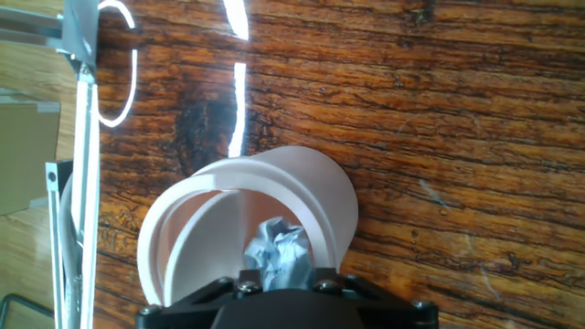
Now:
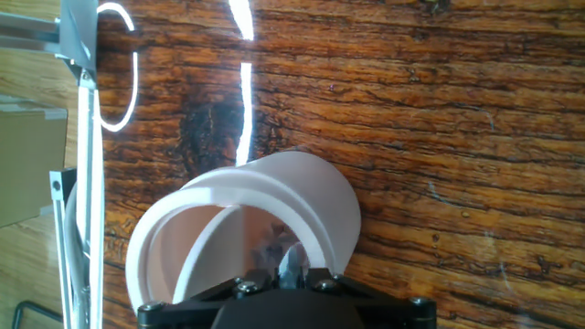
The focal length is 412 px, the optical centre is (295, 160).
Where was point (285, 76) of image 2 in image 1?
[278, 77]
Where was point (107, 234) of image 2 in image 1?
[101, 224]
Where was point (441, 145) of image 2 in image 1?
[421, 147]
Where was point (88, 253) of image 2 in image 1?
[81, 243]
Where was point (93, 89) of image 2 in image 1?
[92, 83]
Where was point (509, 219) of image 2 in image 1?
[483, 218]
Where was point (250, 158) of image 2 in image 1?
[243, 154]
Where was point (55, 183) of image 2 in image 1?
[50, 174]
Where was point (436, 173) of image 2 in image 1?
[416, 173]
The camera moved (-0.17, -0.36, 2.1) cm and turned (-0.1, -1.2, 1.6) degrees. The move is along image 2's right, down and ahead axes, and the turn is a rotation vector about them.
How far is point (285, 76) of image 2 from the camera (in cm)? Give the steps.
In image 1: (278, 77)
Lens distortion: small
Without the rotation = (278, 77) rotated by (0.1, 1.2, -1.6) degrees = (284, 77)
Parallax in x = 284 - 285 = -1 px, too small to triangulate
Depth by eye ≈ 39.0 cm
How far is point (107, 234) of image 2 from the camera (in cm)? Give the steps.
In image 1: (101, 224)
Lens distortion: small
Without the rotation = (101, 224) rotated by (0.1, 1.2, -1.6) degrees = (113, 228)
Parallax in x = 113 - 107 = 6 px, too small to triangulate
Depth by eye ≈ 49.1 cm
